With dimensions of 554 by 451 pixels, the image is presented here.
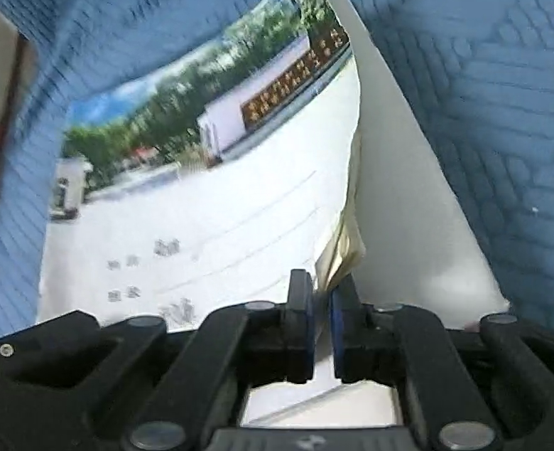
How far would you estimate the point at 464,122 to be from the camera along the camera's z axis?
0.777 feet

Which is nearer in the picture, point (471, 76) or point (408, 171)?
point (408, 171)

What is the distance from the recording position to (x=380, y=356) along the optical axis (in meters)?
0.093

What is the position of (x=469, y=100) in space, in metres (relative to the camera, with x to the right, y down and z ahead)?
(0.093, -0.059, 0.239)

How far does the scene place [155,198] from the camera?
26.5 centimetres

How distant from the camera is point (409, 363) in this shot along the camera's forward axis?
0.255 feet

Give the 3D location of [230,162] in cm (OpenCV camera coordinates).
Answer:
(-2.2, -2.9, 24.7)

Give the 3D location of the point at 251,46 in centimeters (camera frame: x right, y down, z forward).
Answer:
(-1.4, -9.2, 26.5)

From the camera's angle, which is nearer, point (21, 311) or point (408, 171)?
point (408, 171)

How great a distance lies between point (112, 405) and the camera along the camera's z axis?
0.071 m

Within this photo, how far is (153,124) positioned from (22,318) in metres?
0.202

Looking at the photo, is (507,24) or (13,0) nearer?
(507,24)

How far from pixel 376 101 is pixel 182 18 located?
26.4 cm

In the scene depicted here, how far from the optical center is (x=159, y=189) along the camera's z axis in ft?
0.874

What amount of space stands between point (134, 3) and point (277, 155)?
0.312 m

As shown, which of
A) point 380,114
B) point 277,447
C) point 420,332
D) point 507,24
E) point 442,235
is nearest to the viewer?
point 277,447

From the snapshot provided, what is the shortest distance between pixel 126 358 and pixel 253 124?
17.8cm

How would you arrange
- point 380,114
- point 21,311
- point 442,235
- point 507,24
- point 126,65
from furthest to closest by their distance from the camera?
point 126,65 → point 21,311 → point 507,24 → point 380,114 → point 442,235

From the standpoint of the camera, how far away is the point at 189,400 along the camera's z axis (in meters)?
0.069

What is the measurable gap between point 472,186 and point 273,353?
15.9 cm

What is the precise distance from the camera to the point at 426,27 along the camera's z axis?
271 millimetres

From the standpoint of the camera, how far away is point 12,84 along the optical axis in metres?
0.542

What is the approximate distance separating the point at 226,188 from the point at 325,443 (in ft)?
0.624
